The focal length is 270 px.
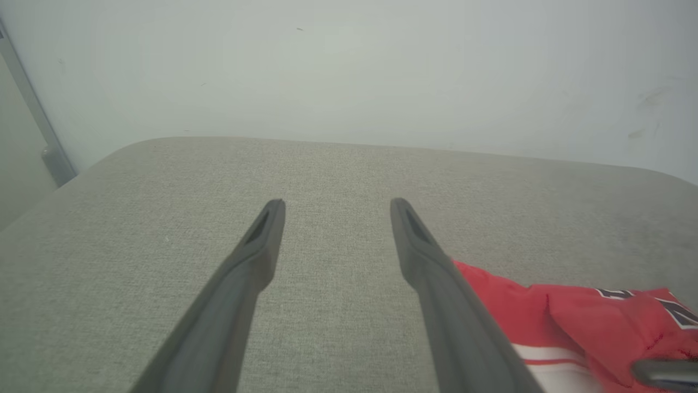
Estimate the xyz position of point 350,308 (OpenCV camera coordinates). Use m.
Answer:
(0.003, 0.095, 0.209)

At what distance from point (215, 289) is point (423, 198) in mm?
297

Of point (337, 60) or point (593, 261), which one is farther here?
point (337, 60)

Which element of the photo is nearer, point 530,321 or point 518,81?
point 530,321

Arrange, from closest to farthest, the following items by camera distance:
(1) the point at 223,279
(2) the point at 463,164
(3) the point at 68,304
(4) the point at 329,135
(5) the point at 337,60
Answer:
(1) the point at 223,279
(3) the point at 68,304
(2) the point at 463,164
(5) the point at 337,60
(4) the point at 329,135

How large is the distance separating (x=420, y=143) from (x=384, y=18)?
11.22 inches

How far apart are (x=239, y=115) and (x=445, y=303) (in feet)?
2.14

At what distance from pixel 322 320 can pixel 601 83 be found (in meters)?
0.78

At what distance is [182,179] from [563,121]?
80.5 cm

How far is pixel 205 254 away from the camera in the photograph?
0.790 ft

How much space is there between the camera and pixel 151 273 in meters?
0.22

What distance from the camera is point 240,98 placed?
0.60m

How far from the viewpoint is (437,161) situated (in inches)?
17.03

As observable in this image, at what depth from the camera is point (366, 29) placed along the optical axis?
523 mm

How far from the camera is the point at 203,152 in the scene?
1.363 feet

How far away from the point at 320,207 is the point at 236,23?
1.454ft

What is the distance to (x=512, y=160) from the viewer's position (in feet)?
1.50

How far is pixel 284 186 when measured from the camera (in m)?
0.34

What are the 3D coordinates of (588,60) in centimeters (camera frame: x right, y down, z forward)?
(52.5, -27.4, 55.6)

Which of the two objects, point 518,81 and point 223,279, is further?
point 518,81

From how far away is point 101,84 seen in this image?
0.58 m

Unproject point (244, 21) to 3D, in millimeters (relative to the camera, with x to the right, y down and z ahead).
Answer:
(-198, -322, 516)

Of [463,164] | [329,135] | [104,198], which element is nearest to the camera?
[104,198]
